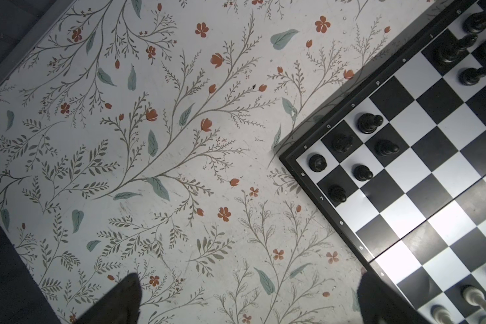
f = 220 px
Operator: Viewing the camera frame correctly, on which side of the gripper is the white pawn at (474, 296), right or left?
Robot: right
Operator: If I poke the white pawn on its right side, will it slide toward the centre of the photo?
Robot: yes
